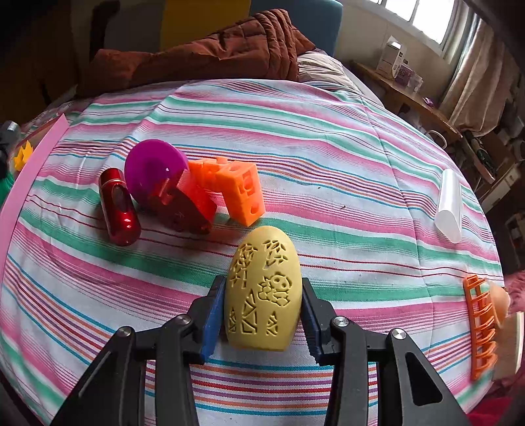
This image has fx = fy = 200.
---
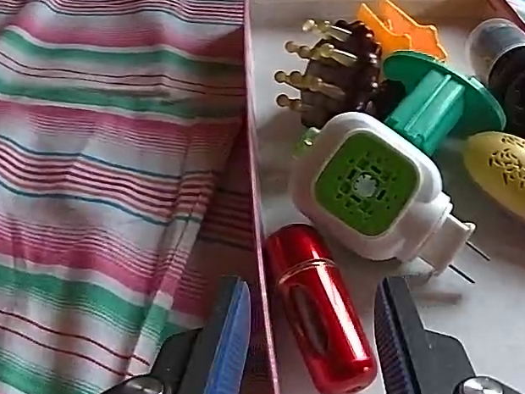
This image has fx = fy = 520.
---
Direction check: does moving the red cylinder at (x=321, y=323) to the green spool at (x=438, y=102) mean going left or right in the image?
Right
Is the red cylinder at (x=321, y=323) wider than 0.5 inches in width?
Yep
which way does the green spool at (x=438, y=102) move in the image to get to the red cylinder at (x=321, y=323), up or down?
Down
